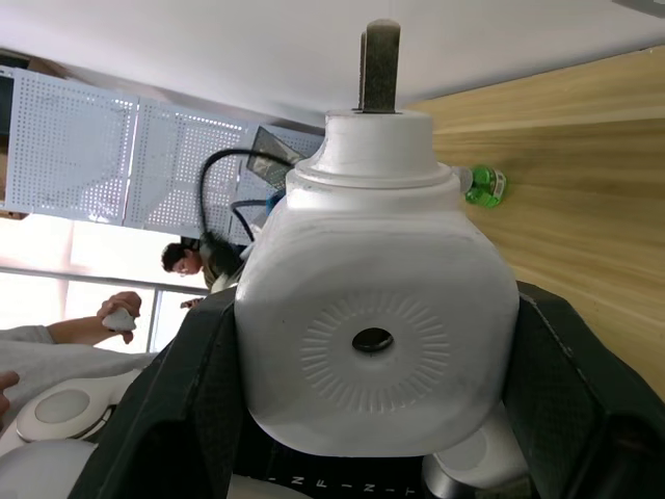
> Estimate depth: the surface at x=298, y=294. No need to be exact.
about 3 inches
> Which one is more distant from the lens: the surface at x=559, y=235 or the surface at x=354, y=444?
the surface at x=559, y=235
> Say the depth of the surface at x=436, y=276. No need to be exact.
about 3 inches
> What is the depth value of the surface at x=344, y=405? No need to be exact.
about 3 inches
